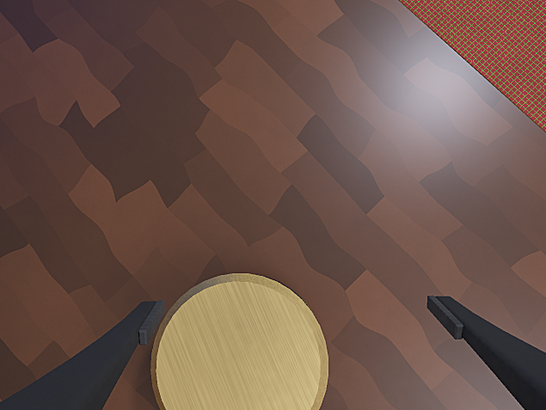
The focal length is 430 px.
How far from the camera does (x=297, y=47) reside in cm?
26.5

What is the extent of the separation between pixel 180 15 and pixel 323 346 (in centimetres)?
21.6

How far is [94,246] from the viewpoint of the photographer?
251mm

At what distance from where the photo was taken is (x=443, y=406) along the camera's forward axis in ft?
0.738

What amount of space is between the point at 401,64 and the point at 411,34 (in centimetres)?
2.0

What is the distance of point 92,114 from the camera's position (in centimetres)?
26.6

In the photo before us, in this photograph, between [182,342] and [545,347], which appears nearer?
[182,342]

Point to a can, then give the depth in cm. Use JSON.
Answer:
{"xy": [240, 349], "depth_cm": 20.2}

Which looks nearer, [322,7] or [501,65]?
[322,7]

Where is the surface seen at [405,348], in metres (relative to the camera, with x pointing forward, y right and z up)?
(0.231, 0.071, -0.077)

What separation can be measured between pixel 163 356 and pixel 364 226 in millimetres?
125

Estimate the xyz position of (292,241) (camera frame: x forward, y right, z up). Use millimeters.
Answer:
(245, 11, -21)

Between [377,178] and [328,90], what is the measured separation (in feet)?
0.200

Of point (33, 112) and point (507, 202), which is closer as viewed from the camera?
point (507, 202)

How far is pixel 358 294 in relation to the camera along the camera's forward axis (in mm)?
237

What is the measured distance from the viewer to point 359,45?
10.36 inches

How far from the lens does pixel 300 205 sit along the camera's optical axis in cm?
24.8

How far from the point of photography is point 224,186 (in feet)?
0.829
